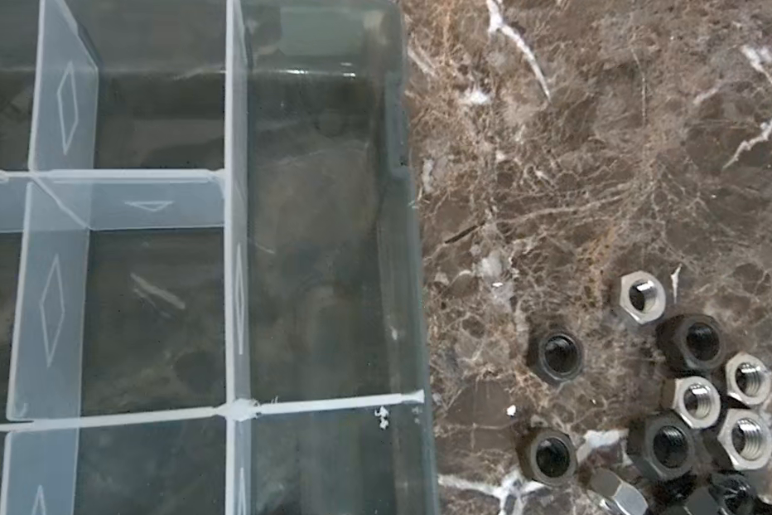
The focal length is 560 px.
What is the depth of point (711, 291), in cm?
26.9
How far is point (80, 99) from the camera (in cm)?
22.3
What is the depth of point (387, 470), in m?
0.226
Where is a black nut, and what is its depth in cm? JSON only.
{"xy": [692, 334], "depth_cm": 25.9}
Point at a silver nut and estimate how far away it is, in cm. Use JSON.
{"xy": [692, 396], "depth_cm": 25.4}
